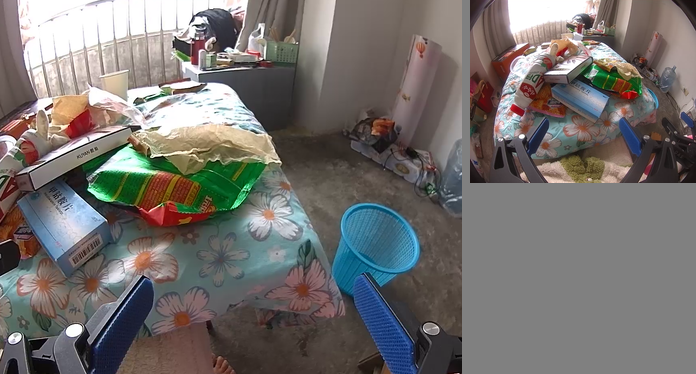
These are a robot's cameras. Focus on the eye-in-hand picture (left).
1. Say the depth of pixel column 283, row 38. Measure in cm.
127.8 centimeters, roughly.
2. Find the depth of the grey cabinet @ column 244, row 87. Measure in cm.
Maybe 122.2 centimeters.
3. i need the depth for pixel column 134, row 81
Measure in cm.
216.3 centimeters from the camera.
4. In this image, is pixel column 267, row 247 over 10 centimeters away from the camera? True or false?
true
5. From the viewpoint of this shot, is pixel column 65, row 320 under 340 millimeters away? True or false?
true
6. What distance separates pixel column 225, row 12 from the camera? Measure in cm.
Roughly 147.5 centimeters from the viewpoint.
